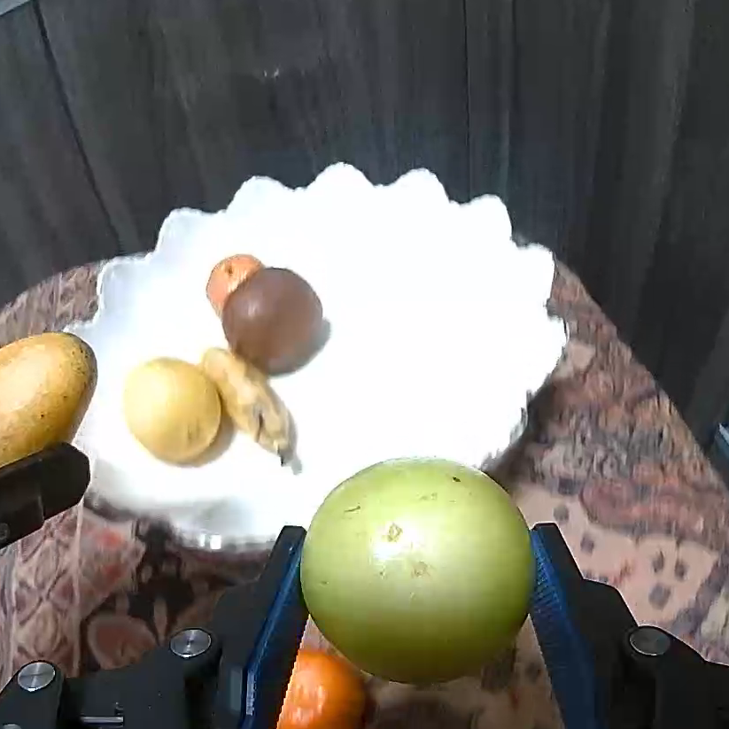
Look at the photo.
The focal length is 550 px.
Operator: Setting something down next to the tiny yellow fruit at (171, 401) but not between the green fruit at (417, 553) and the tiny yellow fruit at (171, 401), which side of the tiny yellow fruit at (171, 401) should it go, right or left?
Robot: left
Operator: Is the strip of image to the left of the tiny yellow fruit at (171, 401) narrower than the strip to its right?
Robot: yes
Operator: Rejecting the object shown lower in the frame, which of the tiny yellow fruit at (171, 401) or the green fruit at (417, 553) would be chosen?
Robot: the tiny yellow fruit
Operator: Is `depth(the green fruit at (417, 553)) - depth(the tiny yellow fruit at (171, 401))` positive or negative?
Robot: negative
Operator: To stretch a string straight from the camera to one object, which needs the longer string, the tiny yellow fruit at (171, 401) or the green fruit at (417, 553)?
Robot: the tiny yellow fruit
